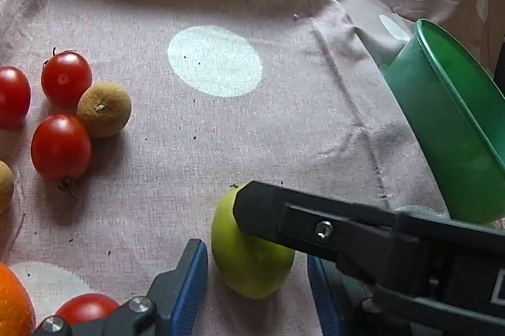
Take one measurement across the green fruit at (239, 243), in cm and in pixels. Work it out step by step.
Real size ~ 3.8 cm
Edges: (214, 213), (278, 288)
Apparent size = sqrt((278 - 214)**2 + (288 - 213)**2) = 99 px
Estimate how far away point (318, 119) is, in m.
0.193
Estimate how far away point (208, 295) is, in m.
0.119
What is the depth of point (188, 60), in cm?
17.8
